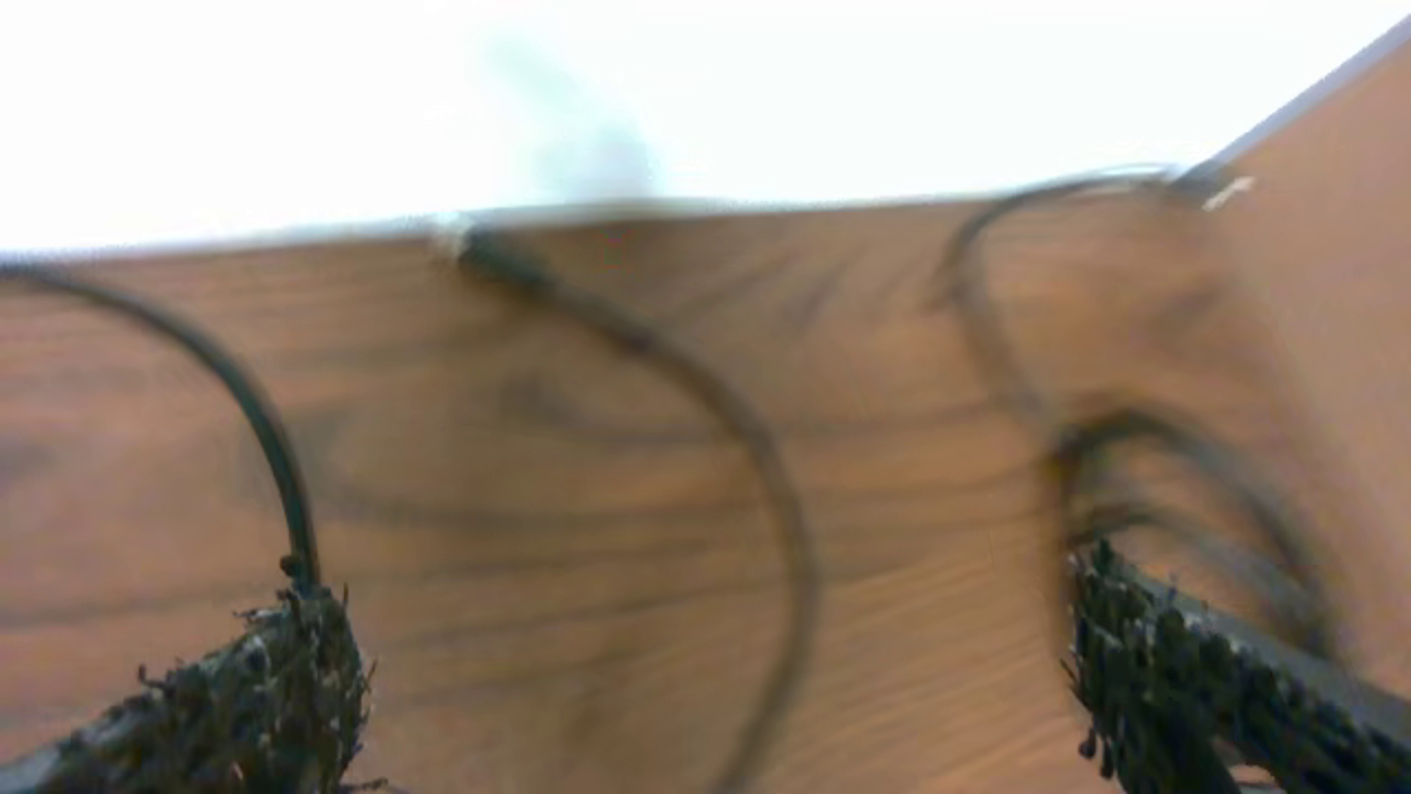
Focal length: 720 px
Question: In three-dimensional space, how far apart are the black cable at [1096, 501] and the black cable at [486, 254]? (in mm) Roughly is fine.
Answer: 261 millimeters

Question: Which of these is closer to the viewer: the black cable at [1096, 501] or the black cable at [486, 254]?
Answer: the black cable at [486, 254]

